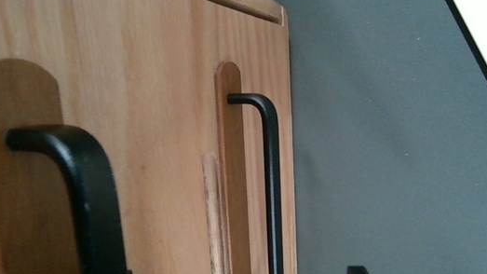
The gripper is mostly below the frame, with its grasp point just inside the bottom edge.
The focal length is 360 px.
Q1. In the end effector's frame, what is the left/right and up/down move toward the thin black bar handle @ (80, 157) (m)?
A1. Left 0.042 meters / up 0.057 meters.

